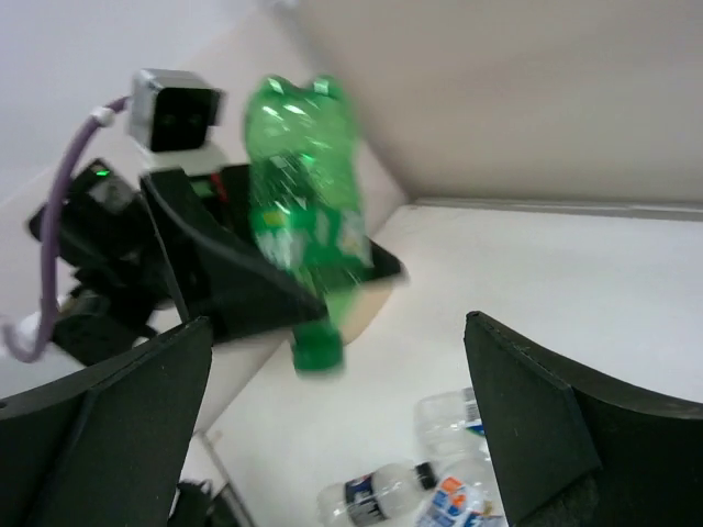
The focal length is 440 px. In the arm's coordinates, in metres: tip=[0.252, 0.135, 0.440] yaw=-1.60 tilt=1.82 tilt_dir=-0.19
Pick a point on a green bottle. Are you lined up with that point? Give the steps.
Green bottle: pixel (301, 136)
Where the gripper would land if it went straight down: below the image
Error right in the image ≈ 0.001 m
Error up in the image ≈ 0.101 m
Image right, in the arm's axes = (cos(yaw), sin(yaw)) = (cos(-1.60), sin(-1.60)) = (-0.029, -1.000)
Image up, in the arm's axes = (-sin(yaw), cos(yaw)) = (1.000, -0.029)
Move = error right × image right + error up × image up = 0.001 × (-0.029, -1.000) + 0.101 × (1.000, -0.029) = (0.101, -0.004) m
Goal = tip + move = (0.252, 0.135) + (0.101, -0.004) = (0.353, 0.131) m
Distance to move = √(0.101² + (-0.004)²) = 0.101 m
Lined up (within 0.02 m)? 0.101 ≥ 0.02, so no
